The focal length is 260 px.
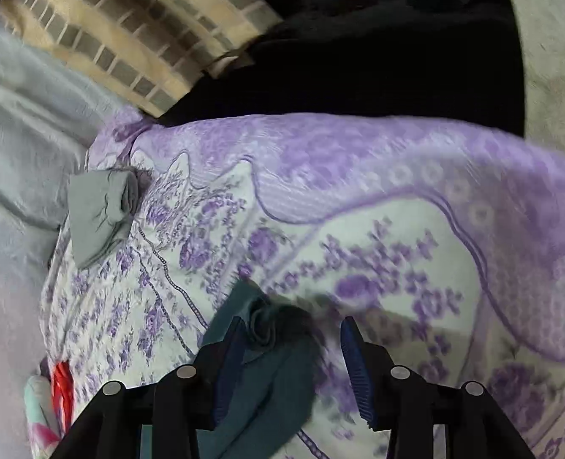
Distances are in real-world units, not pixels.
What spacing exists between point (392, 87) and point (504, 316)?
27.7 cm

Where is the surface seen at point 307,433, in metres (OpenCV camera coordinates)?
(0.013, 0.111, 0.110)

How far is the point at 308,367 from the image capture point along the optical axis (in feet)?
0.43

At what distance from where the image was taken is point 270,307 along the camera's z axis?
0.510 feet

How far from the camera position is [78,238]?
0.49 m

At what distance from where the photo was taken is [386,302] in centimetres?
12.1

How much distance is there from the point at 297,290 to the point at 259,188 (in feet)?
0.35

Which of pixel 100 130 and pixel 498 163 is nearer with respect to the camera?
pixel 498 163

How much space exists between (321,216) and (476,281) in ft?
0.35

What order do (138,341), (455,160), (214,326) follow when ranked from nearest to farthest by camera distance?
(455,160), (214,326), (138,341)

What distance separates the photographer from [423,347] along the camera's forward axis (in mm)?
98

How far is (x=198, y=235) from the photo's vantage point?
26.8cm

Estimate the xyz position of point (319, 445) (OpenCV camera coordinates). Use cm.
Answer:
(1.9, 11.4, 10.2)

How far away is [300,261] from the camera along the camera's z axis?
170 millimetres

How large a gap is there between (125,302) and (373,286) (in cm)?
36.8

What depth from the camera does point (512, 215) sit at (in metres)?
0.09

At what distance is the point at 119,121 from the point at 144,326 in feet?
1.64

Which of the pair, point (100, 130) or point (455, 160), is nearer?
point (455, 160)

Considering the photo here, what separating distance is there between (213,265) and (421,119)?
20.6cm

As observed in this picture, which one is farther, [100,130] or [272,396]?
[100,130]

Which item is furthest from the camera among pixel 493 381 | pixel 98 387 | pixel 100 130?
pixel 100 130

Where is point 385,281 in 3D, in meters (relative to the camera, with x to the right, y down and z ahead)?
(0.054, 0.026, 0.126)

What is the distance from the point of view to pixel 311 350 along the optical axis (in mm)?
135
